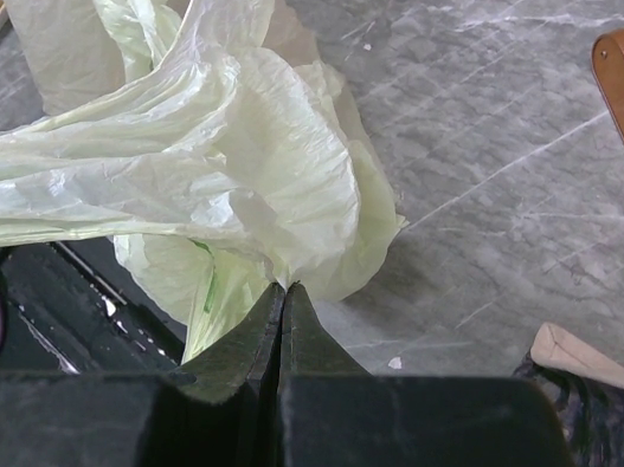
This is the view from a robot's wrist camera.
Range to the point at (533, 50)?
34.4 cm.

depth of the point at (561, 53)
33.9 cm.

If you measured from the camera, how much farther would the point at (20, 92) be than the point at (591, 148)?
10.6 cm.

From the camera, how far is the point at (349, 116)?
35.5 cm.

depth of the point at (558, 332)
31.2 cm.

